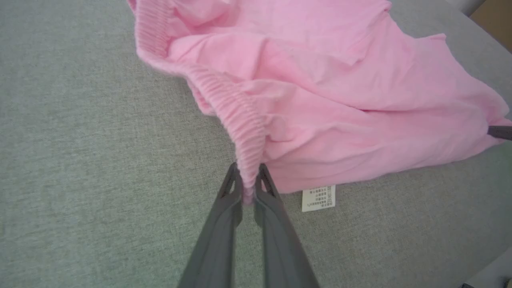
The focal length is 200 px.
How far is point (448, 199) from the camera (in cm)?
16.7
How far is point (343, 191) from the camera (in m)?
0.148
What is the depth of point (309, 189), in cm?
14.2
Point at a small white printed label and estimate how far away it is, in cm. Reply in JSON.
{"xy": [318, 198], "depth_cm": 14.2}
